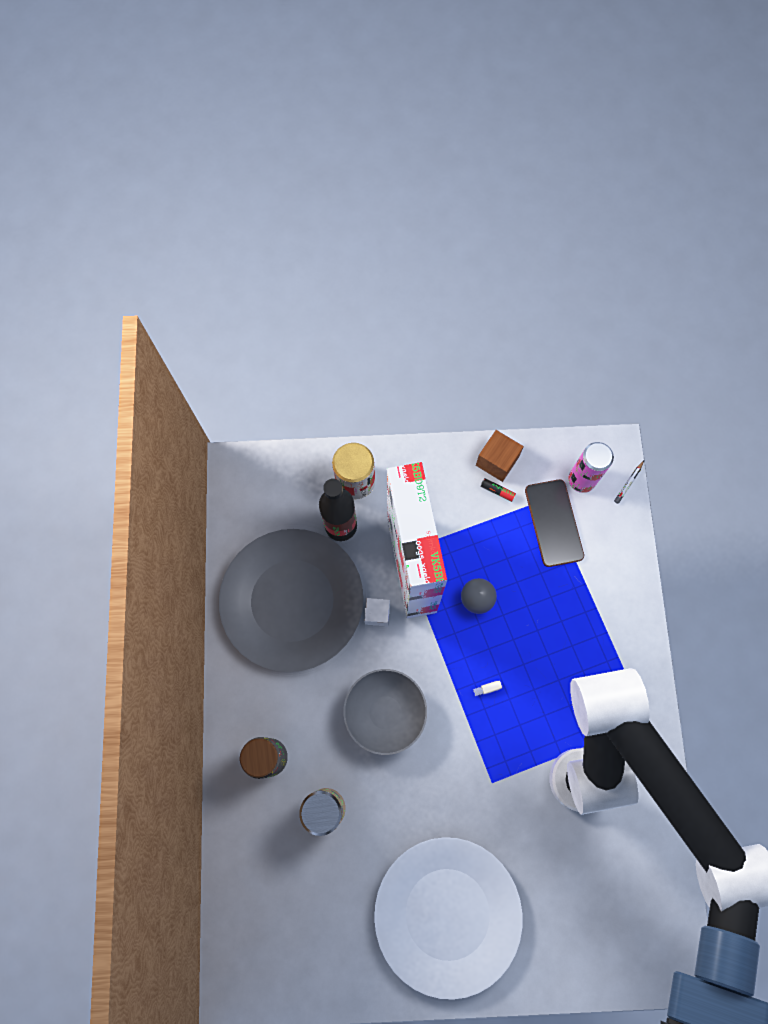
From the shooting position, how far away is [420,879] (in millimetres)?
1385

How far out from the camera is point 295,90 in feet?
8.882

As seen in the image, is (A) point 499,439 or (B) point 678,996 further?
(A) point 499,439

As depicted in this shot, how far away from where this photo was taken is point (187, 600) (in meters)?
1.383

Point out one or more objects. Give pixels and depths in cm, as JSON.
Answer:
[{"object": "box", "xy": [415, 540], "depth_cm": 124.2}, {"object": "bottle", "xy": [337, 511], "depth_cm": 139.4}]

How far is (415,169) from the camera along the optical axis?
262.1 centimetres

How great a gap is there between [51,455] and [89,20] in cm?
153.2

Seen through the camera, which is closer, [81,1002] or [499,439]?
[499,439]

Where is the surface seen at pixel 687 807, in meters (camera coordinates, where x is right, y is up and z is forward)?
(0.404, -0.393, 1.119)

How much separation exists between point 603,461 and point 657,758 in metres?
0.527

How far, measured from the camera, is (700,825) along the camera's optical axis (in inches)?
44.03

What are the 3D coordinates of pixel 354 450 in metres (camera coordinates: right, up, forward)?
(-0.052, 0.108, 1.481)

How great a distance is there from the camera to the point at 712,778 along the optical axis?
2114 millimetres

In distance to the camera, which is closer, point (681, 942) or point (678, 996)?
point (678, 996)

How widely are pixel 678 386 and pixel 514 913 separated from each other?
1.589m

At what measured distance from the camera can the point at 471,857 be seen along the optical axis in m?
1.384

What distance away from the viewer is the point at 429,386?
2.417 metres

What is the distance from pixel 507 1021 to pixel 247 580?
127.5cm
